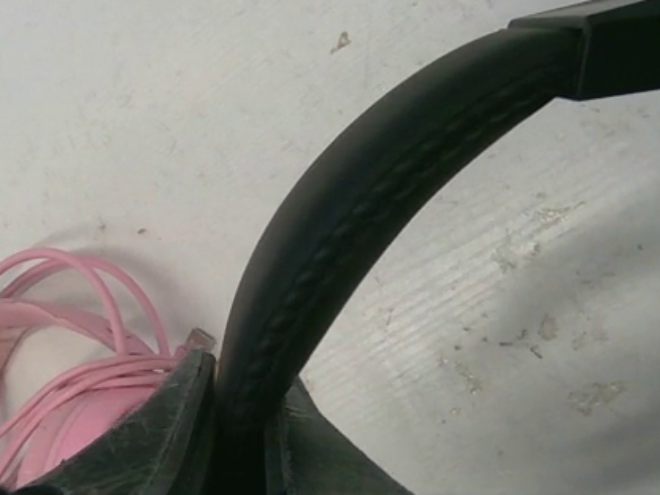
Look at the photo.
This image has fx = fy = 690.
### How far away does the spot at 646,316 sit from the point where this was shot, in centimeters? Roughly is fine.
Roughly 28 centimeters

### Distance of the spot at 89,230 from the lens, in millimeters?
Roughly 374 millimeters

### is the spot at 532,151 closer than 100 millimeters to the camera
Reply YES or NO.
NO

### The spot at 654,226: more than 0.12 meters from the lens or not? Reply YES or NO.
YES

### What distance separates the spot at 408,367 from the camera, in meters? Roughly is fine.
Roughly 0.31 meters

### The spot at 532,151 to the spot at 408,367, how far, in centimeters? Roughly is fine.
Roughly 11 centimeters

